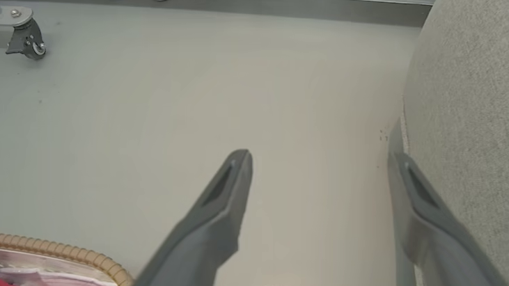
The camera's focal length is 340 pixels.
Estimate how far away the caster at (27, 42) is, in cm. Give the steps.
True size ~ 6.6 cm
Opposite edges: (25, 56), (33, 18)
Size in the image = sqrt((33 - 25)**2 + (56 - 18)**2) = 39 px
Distance from the camera = focal length * true size / size in the image = 340 * 6.6 / 39 = 57.5 cm
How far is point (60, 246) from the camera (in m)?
0.266
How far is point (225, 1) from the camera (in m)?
0.686
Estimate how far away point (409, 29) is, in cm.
63.5
